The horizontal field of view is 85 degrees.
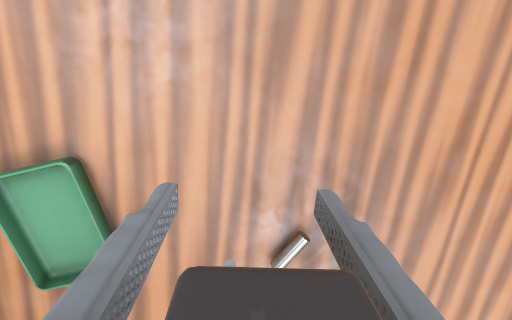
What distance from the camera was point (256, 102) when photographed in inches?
10.51

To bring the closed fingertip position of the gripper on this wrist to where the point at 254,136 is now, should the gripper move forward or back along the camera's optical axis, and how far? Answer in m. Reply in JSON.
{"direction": "forward", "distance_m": 0.110}

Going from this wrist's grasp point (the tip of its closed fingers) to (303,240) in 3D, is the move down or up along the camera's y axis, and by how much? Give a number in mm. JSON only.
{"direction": "down", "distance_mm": 62}

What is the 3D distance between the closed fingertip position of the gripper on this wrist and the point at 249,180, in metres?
0.124

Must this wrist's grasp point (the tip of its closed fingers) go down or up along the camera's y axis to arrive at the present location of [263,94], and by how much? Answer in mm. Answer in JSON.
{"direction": "up", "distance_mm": 85}

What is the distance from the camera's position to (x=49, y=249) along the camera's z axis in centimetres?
30.2

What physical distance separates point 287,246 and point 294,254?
1.1 centimetres

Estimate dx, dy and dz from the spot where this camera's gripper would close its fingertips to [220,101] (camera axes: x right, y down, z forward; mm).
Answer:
(-29, -79, 98)

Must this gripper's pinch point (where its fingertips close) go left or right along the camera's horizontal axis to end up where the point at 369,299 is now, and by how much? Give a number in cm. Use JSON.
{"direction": "right", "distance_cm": 2.2}

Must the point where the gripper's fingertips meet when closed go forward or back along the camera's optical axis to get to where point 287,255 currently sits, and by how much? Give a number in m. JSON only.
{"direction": "forward", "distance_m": 0.137}

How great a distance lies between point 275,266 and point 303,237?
0.046m

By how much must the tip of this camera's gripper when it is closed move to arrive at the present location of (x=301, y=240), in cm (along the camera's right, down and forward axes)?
(5.3, 6.2, 13.2)

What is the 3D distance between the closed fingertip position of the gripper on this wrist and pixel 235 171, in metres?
0.122

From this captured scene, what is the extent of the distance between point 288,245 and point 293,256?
0.041 feet

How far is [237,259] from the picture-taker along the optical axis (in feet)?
1.050

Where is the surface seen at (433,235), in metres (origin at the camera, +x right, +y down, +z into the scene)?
(0.204, 0.087, 0.322)

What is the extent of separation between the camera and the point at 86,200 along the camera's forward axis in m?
0.268

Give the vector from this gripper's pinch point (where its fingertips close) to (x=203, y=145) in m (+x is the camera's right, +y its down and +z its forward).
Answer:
(-0.047, -0.038, 0.111)

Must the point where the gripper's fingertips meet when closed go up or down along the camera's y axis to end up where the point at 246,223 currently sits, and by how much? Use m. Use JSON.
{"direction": "down", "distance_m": 0.046}

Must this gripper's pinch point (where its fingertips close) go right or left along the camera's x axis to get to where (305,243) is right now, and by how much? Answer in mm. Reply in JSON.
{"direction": "right", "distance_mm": 58}
